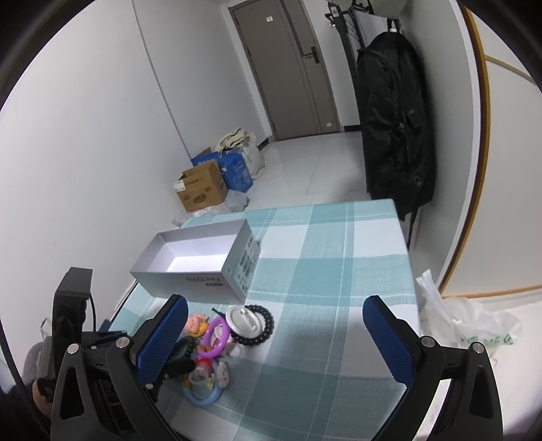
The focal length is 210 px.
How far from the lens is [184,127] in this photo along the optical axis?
47.92 inches

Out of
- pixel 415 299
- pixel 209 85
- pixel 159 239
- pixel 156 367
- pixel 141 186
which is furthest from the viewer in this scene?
pixel 209 85

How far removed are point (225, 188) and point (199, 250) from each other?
38.20 inches

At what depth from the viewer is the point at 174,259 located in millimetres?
355

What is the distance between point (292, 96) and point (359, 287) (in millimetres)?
2451

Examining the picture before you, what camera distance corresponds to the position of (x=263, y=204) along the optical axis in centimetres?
129.4

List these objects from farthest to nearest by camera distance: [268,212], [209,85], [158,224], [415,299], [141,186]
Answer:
1. [209,85]
2. [158,224]
3. [141,186]
4. [268,212]
5. [415,299]

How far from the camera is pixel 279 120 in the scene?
2.271 metres

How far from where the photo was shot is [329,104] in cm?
195.9

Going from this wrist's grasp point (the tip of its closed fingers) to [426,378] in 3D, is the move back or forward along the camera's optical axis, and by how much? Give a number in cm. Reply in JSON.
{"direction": "back", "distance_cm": 8.8}

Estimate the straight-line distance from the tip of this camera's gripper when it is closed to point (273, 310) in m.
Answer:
0.107

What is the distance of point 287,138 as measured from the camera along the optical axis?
2407 mm

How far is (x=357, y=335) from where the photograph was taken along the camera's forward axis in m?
0.171

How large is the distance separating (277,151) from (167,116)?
1272 mm

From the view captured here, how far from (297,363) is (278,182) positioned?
1.410 metres

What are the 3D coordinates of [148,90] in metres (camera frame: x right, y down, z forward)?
(-0.788, -0.892, 0.869)

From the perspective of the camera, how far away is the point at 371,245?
0.829ft

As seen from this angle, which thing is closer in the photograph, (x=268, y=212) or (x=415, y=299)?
(x=415, y=299)

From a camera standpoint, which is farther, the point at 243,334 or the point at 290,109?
the point at 290,109

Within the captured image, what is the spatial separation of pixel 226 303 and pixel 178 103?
1.470 metres

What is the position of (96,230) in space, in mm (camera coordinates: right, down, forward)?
(-859, -24, 721)

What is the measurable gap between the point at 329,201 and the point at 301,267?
3.019ft

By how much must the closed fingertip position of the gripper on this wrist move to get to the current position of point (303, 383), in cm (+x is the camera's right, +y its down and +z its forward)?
(2.3, 9.4, 2.1)

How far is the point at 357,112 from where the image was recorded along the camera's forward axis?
6.266ft

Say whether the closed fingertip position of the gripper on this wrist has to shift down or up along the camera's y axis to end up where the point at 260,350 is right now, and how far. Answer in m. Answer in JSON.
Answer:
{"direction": "down", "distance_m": 0.079}

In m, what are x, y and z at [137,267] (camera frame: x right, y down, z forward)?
(-0.219, 0.049, 0.274)
